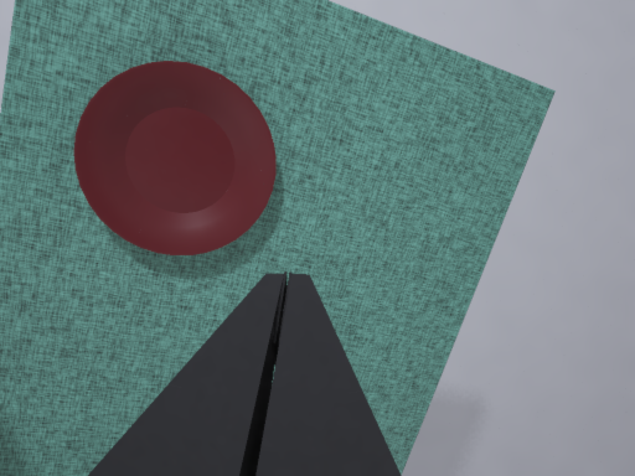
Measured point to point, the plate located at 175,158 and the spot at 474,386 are five feet apart.
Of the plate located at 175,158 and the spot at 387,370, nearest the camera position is the plate located at 175,158.
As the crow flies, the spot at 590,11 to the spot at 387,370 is five feet.
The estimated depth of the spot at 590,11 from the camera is four feet.
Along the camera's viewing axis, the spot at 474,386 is five feet out.
